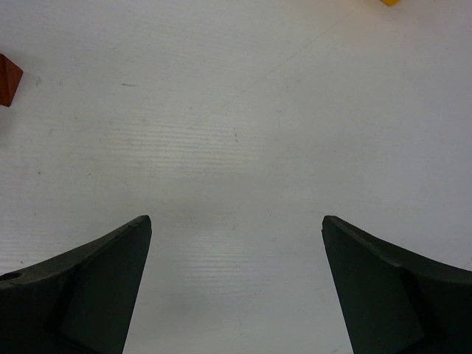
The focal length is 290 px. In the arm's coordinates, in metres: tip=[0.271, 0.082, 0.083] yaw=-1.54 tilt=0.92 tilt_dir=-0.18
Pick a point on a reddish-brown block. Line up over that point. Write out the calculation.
Reddish-brown block: at (7, 85)
Where the gripper would land: (209, 204)
Error right in the picture ≈ -0.140 m
Error up in the picture ≈ 0.083 m
Picture right, in the arm's axes = (cos(yaw), sin(yaw)) = (cos(-1.54), sin(-1.54)) = (0.031, -1.000)
Picture up, in the arm's axes = (-sin(yaw), cos(yaw)) = (1.000, 0.031)
Move = error right * picture right + error up * picture up = -0.140 * (0.031, -1.000) + 0.083 * (1.000, 0.031) = (0.079, 0.143) m
Goal = tip + move = (0.271, 0.082) + (0.079, 0.143) = (0.350, 0.225) m
Length of the move = sqrt(0.079^2 + 0.143^2) = 0.163 m
Lined up to begin with (within 0.02 m)? 0.163 >= 0.02, so no
